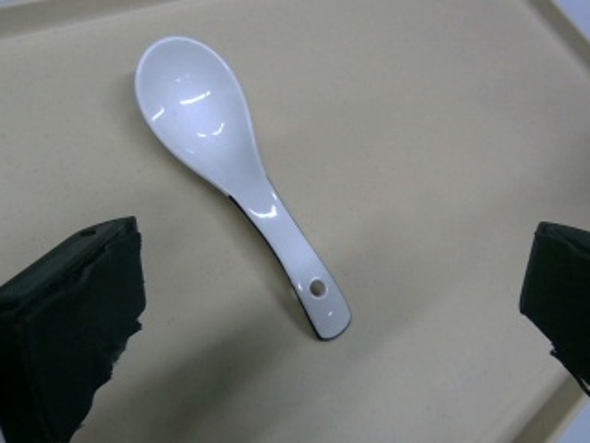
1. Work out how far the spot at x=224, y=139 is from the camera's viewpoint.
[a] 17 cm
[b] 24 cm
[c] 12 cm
a
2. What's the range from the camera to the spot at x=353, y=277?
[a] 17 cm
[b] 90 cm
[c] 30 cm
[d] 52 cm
a
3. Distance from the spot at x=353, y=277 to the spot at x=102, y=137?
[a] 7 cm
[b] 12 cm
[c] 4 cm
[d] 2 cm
b
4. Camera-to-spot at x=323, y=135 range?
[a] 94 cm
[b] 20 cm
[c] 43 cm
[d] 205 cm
b
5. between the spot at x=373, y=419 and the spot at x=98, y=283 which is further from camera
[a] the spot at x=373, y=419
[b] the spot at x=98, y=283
a
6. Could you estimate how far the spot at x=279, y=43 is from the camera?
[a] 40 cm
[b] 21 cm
b
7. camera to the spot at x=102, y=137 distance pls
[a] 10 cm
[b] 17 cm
b
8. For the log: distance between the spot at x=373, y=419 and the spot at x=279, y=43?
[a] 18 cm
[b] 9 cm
a
